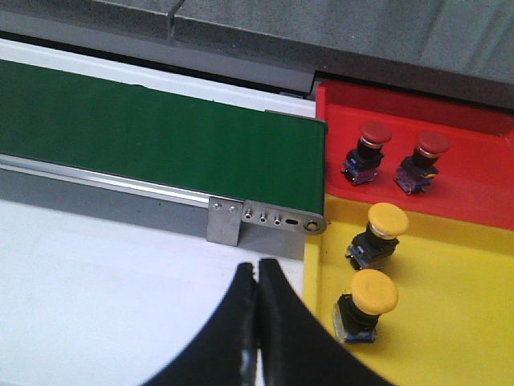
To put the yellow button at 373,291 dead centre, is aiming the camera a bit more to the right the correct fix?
yes
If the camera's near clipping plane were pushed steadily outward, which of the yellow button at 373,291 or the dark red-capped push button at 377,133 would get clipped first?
the yellow button
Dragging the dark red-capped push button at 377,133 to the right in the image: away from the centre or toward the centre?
away from the centre
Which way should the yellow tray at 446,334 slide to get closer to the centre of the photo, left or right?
left
